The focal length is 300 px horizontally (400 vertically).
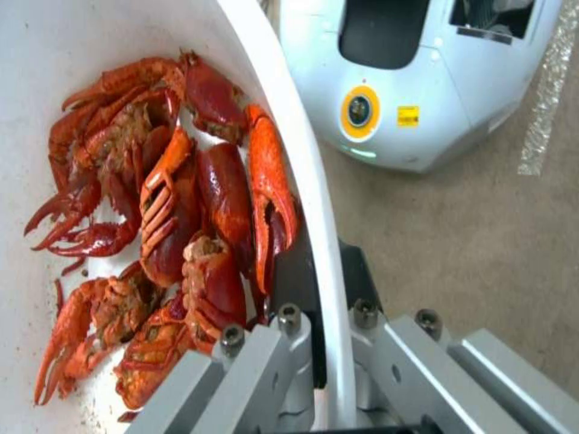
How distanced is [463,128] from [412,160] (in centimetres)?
10.9

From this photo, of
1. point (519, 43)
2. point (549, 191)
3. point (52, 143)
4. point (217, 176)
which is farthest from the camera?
point (549, 191)

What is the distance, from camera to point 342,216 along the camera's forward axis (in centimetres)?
88.4

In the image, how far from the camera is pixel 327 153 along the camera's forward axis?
90.6 cm

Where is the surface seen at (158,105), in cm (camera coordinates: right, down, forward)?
(-7.7, -5.0, 17.2)

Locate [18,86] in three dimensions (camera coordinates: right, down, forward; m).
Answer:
(-0.154, -0.057, 0.166)

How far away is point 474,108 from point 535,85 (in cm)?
27.2

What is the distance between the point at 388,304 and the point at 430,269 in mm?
134

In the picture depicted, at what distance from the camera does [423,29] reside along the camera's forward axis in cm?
54.9

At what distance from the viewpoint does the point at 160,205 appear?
15.8 centimetres

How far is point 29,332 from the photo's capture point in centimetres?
18.9

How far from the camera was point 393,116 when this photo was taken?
0.599m

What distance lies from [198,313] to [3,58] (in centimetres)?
15.0

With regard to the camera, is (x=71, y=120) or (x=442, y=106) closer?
(x=71, y=120)

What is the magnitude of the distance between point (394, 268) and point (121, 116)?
0.769 m

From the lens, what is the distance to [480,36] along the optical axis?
519 mm

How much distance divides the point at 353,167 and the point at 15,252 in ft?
2.587

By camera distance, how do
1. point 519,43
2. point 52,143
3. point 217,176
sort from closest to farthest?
point 217,176, point 52,143, point 519,43

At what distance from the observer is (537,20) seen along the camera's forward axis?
1.662ft

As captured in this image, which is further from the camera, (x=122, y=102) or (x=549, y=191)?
(x=549, y=191)

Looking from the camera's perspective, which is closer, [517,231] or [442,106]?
[442,106]

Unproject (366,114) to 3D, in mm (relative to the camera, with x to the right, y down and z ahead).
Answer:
(162, -163, 617)

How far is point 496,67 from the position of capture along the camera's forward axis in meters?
0.532
